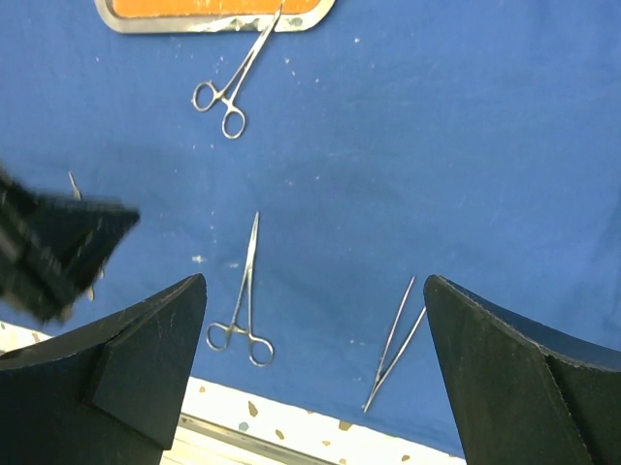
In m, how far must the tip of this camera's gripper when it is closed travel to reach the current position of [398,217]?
0.20

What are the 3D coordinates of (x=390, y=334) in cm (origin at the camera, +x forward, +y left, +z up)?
(34.5, -6.5, -8.7)

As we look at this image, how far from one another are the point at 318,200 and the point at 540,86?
197 millimetres

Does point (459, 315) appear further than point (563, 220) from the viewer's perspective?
No

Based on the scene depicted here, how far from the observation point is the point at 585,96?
278 mm

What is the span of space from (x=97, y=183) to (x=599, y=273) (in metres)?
0.49

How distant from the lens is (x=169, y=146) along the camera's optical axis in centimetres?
39.0

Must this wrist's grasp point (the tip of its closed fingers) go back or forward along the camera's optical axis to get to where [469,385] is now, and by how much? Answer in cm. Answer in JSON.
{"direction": "back", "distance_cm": 4.3}

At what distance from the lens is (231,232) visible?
1.249ft

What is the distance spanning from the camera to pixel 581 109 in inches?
11.03

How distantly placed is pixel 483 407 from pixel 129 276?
0.42 m

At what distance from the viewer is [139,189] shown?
408 millimetres

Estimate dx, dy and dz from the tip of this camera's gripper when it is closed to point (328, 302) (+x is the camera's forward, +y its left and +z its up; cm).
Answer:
(21.1, -1.1, -4.3)

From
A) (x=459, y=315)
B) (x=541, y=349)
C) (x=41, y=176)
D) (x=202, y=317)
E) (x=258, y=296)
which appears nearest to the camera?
(x=541, y=349)

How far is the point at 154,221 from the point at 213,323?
0.413 feet

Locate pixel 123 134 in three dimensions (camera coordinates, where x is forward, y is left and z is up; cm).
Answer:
(40.5, 20.8, 11.2)

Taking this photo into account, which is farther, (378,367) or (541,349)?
(378,367)

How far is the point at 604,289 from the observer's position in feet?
0.94

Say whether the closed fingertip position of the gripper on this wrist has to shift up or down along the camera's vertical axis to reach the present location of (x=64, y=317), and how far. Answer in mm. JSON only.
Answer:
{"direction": "down", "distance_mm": 29}

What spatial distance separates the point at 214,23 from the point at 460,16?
21.8 centimetres

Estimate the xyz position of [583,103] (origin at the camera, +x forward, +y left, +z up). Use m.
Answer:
(0.279, -0.197, 0.101)

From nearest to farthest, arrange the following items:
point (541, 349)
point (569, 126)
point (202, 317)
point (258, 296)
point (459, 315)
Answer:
point (541, 349), point (459, 315), point (202, 317), point (569, 126), point (258, 296)

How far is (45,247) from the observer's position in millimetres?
209

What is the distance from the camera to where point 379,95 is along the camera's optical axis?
323mm

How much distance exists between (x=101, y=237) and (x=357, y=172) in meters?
0.21

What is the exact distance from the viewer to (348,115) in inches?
13.11

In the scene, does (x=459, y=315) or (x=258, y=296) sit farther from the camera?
(x=258, y=296)
